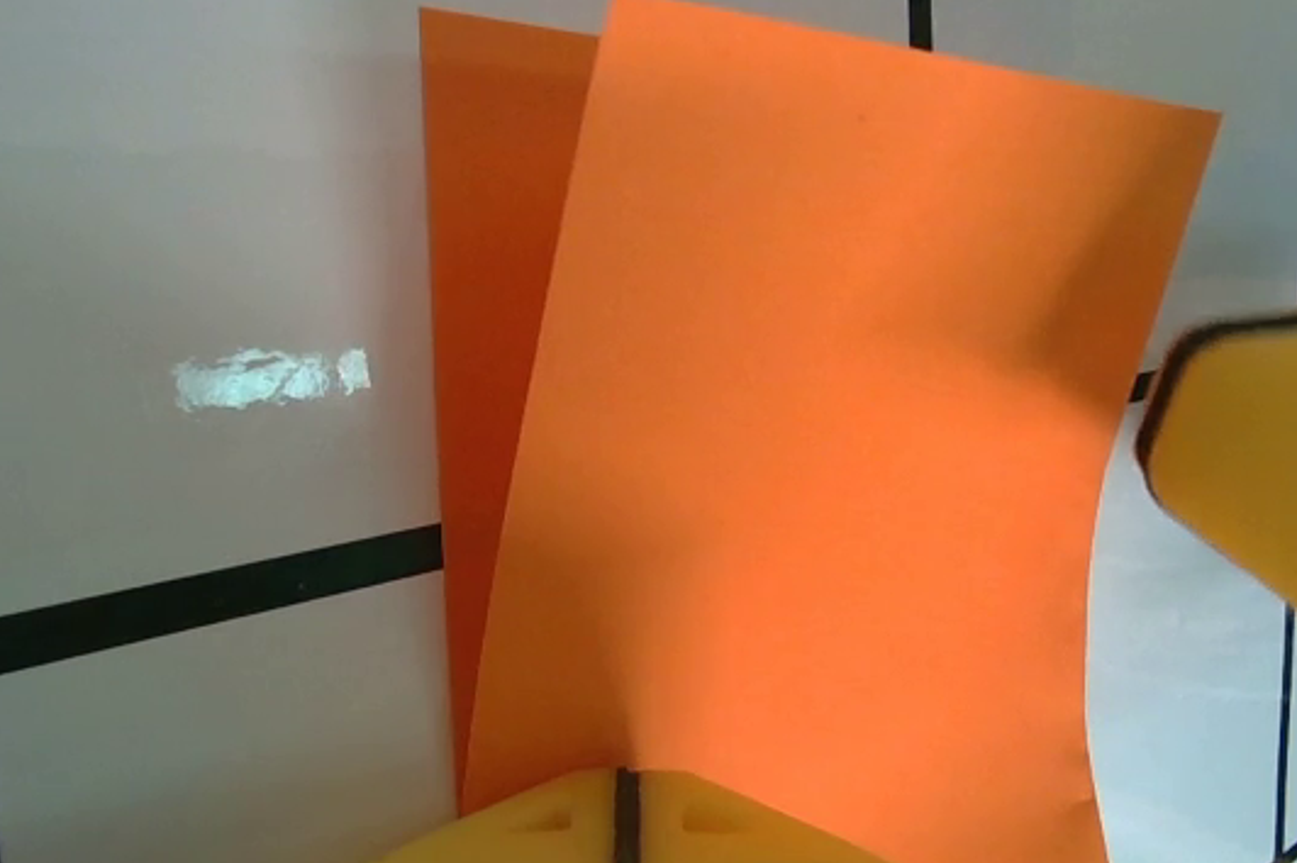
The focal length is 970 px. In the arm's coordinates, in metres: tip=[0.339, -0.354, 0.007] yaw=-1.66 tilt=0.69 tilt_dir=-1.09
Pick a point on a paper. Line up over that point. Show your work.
Paper: at (856, 284)
Going straight down, the gripper lands at: (615, 810)
Offset right in the image ~ 0.029 m
Offset up in the image ~ 0.052 m
Image right, in the arm's axes = (cos(yaw), sin(yaw)) = (cos(-1.66), sin(-1.66)) = (-0.089, -0.996)
Image up, in the arm's axes = (-sin(yaw), cos(yaw)) = (0.996, -0.089)
Move = offset right * image right + offset up * image up = 0.029 * (-0.089, -0.996) + 0.052 * (0.996, -0.089) = (0.049, -0.034) m
Goal = tip + move = (0.339, -0.354) + (0.049, -0.034) = (0.388, -0.388) m
Length of the move = sqrt(0.049**2 + (-0.034)**2) = 0.060 m
Lined up already (within 0.02 m)? 0.060 >= 0.02, so no
